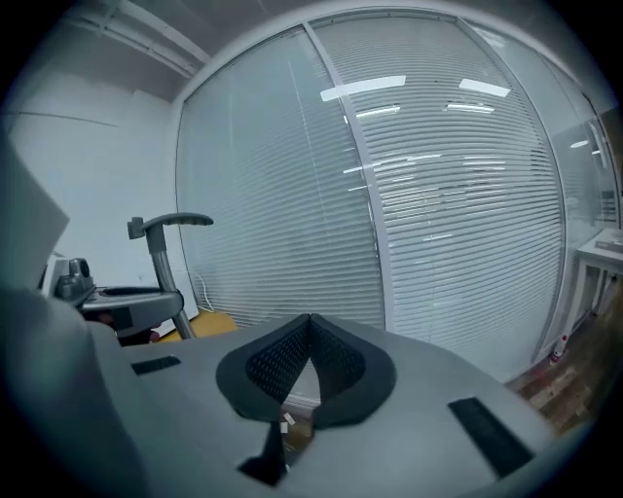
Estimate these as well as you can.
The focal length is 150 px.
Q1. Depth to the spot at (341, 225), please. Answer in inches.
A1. 17.6 in

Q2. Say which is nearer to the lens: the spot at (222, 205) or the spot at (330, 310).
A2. the spot at (330, 310)

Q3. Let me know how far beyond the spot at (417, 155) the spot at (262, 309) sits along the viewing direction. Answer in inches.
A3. 9.4 in

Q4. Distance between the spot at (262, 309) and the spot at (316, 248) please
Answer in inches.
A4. 14.5 in

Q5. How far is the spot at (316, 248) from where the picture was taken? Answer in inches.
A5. 18.9 in

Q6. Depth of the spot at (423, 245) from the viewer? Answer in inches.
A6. 14.7 in

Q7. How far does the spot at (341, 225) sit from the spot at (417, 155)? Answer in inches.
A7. 12.8 in

